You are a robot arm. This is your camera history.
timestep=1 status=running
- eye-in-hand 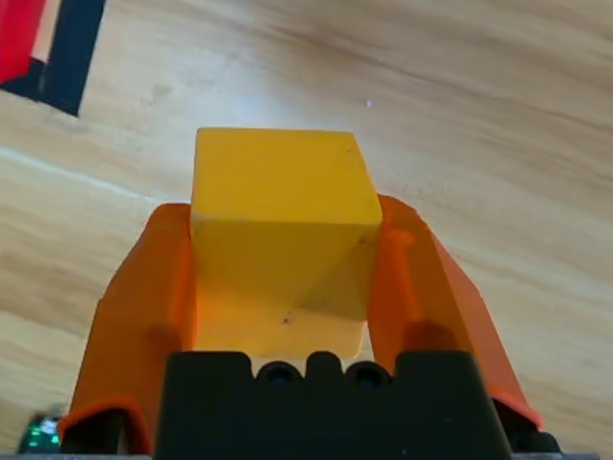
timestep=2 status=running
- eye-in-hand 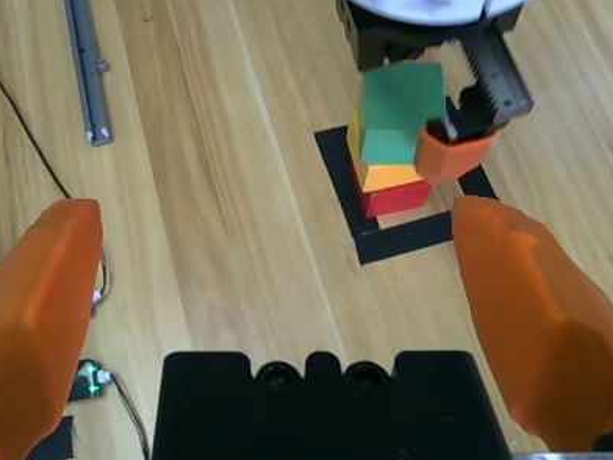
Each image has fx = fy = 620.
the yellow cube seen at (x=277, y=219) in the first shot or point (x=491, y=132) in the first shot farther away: Point (x=491, y=132) in the first shot
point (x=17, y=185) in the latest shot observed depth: 42 cm
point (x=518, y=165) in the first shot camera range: 29 cm
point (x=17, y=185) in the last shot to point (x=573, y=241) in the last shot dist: 38 cm
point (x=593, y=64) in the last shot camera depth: 46 cm
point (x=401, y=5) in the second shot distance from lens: 19 cm
